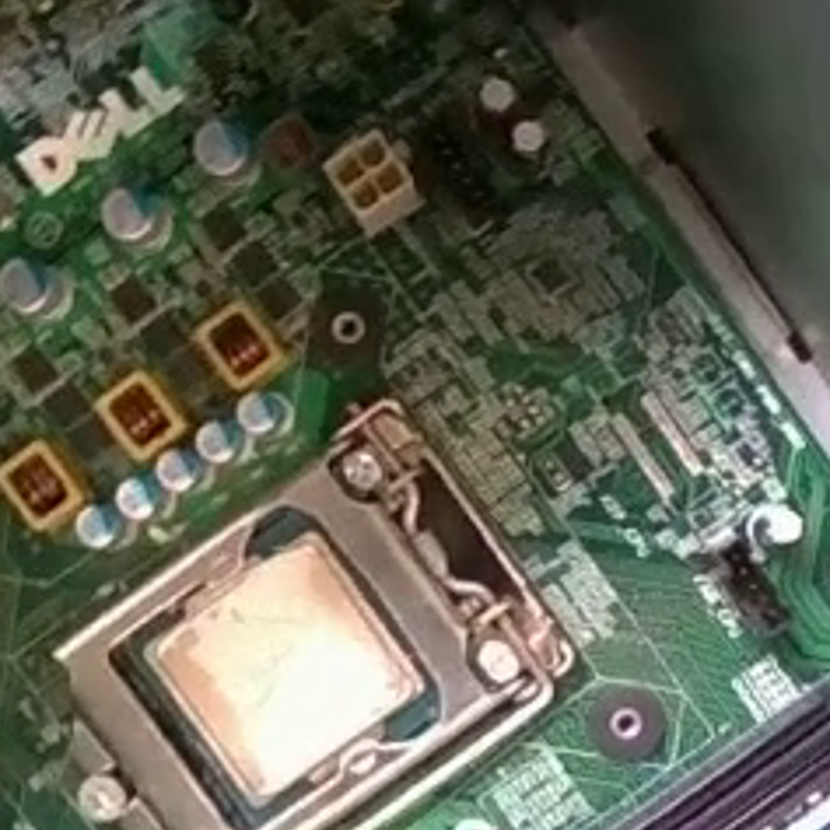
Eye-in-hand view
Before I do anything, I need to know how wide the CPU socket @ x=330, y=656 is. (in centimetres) That'd be about 6.9 centimetres.
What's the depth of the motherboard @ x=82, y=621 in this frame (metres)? Somewhere near 0.211 metres.
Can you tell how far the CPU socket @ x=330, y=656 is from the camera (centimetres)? 21.0 centimetres.
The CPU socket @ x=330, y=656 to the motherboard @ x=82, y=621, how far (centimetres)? Around 3.9 centimetres.
